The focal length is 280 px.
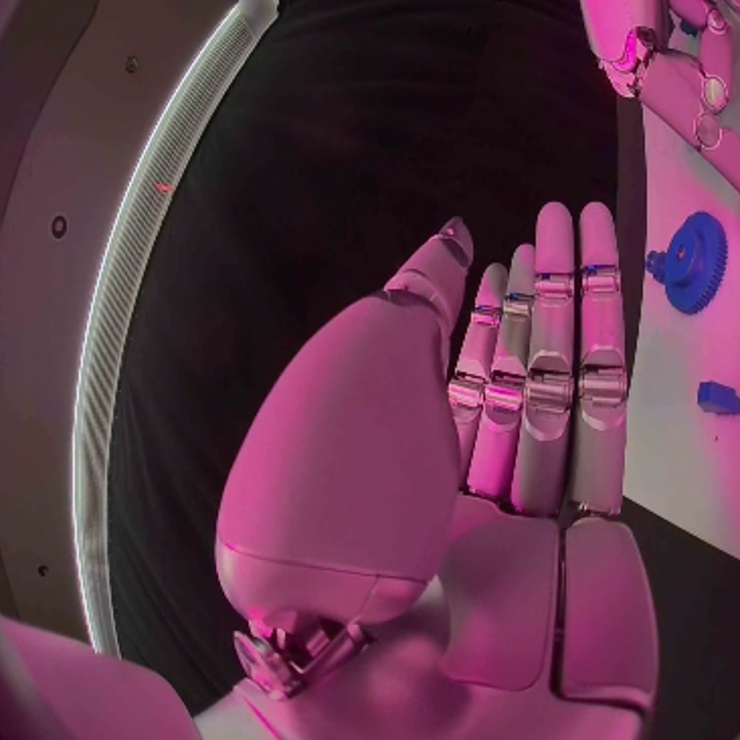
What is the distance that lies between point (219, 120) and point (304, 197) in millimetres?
784

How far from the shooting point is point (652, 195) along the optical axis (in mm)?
160

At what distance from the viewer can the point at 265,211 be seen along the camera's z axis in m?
0.733

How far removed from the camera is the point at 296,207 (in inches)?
27.06

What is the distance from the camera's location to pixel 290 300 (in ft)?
2.169

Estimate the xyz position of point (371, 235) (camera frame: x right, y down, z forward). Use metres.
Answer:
(-0.002, -0.239, 0.590)

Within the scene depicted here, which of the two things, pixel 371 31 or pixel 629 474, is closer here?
pixel 629 474

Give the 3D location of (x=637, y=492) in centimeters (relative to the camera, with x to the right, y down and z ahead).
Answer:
(19.4, 8.2, 13.8)

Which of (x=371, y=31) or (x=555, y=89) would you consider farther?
(x=371, y=31)

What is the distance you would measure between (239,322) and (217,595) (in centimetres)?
65.6

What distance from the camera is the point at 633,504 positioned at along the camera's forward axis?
0.452 feet

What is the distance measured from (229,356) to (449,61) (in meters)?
0.894

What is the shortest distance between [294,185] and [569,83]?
0.761 m

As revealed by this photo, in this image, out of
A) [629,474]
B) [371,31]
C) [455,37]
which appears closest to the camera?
[629,474]

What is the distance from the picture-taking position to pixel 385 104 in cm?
61.2

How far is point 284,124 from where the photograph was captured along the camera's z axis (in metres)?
0.762

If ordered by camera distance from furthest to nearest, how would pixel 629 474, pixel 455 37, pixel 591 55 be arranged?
pixel 455 37
pixel 591 55
pixel 629 474

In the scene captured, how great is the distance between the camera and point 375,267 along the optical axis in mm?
579

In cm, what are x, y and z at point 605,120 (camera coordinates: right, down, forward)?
(51.5, -44.2, 36.3)

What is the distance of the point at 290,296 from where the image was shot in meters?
0.662

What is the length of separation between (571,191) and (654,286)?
395mm

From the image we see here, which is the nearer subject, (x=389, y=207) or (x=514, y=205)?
(x=514, y=205)

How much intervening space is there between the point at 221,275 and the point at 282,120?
1.525ft
